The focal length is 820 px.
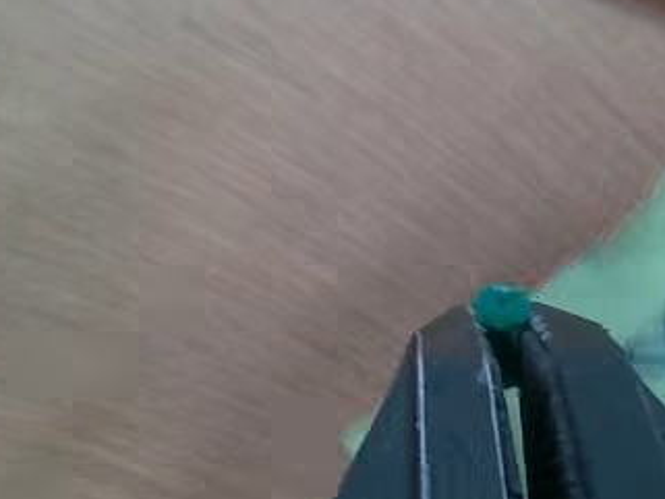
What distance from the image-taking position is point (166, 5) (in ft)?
0.692

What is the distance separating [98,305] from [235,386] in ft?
0.112

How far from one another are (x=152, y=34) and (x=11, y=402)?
0.100 m

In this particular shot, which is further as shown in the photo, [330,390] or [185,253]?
[185,253]

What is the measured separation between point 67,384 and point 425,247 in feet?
0.223

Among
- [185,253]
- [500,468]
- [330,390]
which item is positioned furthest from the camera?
[185,253]

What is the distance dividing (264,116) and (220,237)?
0.108 ft

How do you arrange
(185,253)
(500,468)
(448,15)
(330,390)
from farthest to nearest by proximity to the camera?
(448,15) > (185,253) > (330,390) > (500,468)

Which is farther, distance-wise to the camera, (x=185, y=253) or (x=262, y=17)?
(x=262, y=17)

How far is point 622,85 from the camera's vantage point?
0.540ft

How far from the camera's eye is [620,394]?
7.2cm

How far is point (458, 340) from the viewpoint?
3.35 inches

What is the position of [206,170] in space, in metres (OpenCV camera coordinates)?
(-0.026, -0.016, 0.172)

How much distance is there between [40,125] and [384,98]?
0.256ft

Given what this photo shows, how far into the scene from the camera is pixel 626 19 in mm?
177

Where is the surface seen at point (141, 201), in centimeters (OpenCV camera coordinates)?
(-3.8, -0.9, 16.9)

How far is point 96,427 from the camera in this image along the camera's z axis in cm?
13.8

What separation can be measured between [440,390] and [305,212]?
88 millimetres

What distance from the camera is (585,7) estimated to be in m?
0.182

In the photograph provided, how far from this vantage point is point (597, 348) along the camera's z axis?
0.080 metres

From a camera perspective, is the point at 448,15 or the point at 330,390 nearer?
the point at 330,390

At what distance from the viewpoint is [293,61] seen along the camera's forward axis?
188 mm

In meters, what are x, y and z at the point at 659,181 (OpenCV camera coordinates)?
(0.061, -0.013, 0.148)
